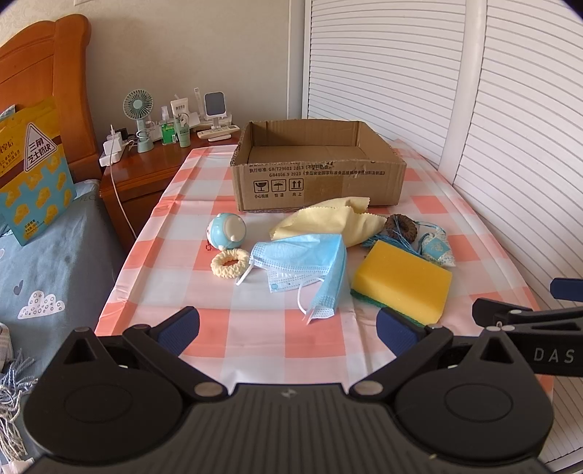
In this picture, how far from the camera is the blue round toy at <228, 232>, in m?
It's 0.305 m away.
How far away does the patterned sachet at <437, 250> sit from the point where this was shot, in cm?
Estimated at 30.1 cm.
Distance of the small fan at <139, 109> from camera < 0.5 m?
no
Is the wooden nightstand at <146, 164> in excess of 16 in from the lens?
yes
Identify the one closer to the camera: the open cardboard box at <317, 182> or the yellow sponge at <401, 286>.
That's the yellow sponge.
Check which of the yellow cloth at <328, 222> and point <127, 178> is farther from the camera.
Point <127, 178>, it's more distant.
